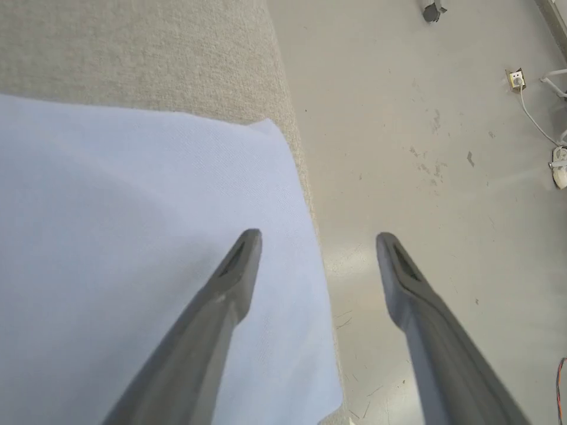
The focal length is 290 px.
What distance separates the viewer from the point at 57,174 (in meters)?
0.124

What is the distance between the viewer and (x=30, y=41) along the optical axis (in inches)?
5.00

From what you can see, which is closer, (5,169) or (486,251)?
(5,169)

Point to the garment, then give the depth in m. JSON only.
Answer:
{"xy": [76, 236], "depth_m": 0.124}

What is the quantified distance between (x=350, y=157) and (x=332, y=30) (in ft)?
1.152

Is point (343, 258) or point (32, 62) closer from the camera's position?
point (32, 62)

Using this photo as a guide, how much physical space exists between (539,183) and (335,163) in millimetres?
1128

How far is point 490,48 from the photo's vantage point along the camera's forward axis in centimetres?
120.0

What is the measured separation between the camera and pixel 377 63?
803 millimetres

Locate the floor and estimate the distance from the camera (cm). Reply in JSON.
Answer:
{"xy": [431, 147], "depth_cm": 84.2}

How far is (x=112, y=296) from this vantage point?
127 millimetres

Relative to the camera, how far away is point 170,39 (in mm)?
164

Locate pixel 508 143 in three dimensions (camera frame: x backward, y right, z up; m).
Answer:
(-1.095, 0.911, 0.281)

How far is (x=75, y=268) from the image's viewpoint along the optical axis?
0.399ft

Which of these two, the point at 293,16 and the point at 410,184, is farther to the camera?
the point at 410,184

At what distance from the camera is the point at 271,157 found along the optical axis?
18.2cm

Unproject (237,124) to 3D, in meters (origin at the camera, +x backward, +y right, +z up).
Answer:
(-0.177, -0.027, 0.053)

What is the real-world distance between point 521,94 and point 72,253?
1.747m

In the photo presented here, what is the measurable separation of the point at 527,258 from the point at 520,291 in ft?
0.486
